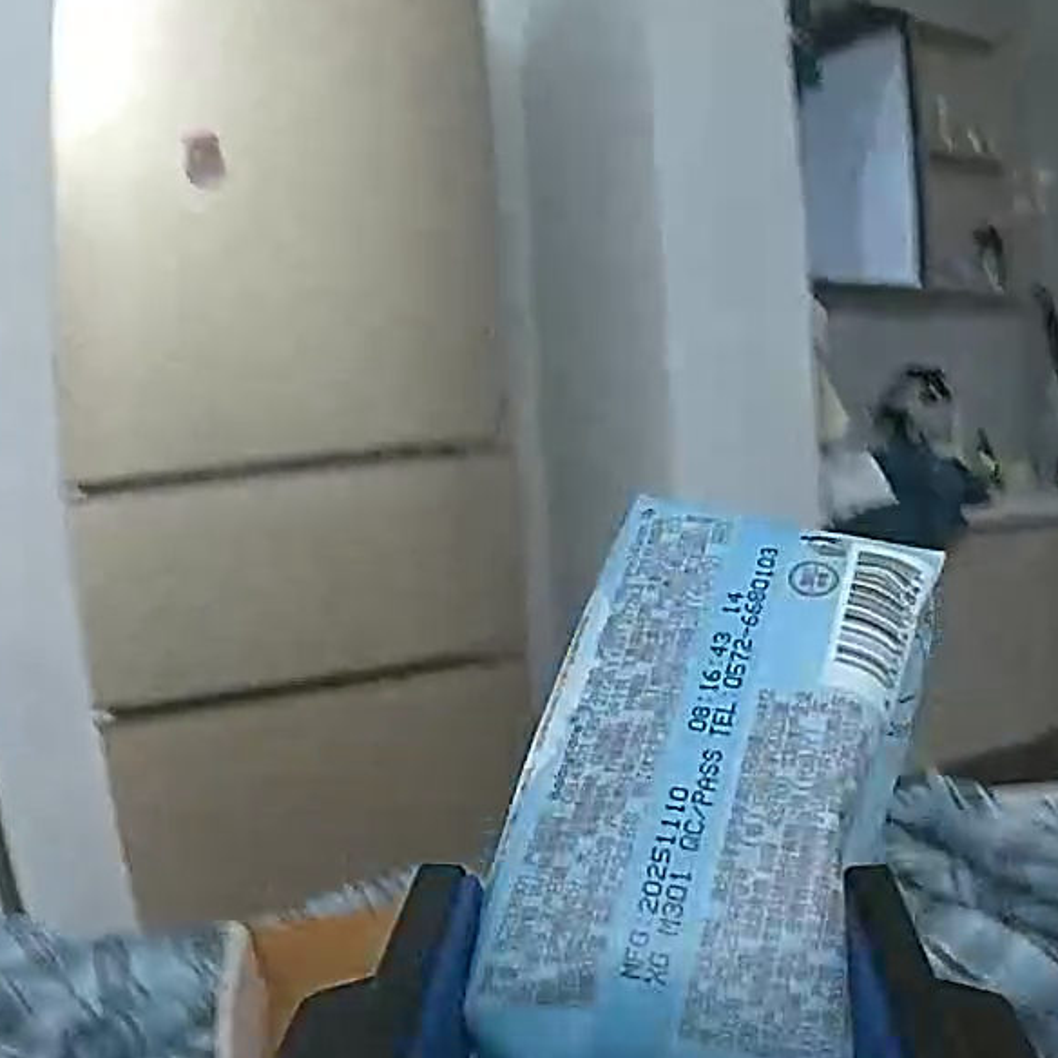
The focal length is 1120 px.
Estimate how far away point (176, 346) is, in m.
1.112
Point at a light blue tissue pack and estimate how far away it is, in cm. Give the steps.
Pixel: (698, 814)
Edge pixels: (514, 801), (843, 866)
Apparent size = √((843 - 514)² + (866 - 801)²) = 335 px
True size ≈ 3.4 cm
Distance from the camera = focal length × true size / apparent size = 1120 × 3.4 / 335 = 11.4 cm
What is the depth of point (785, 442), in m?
1.575
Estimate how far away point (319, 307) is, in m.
1.180
